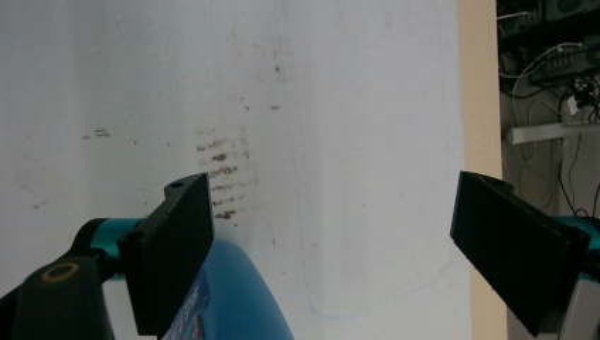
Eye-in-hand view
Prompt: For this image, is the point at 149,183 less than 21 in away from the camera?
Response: yep

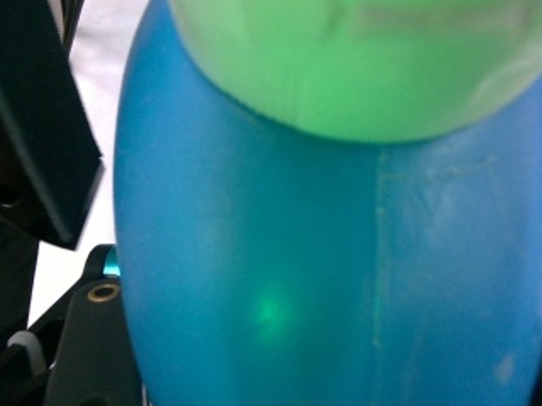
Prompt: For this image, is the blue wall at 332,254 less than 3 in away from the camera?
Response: yep

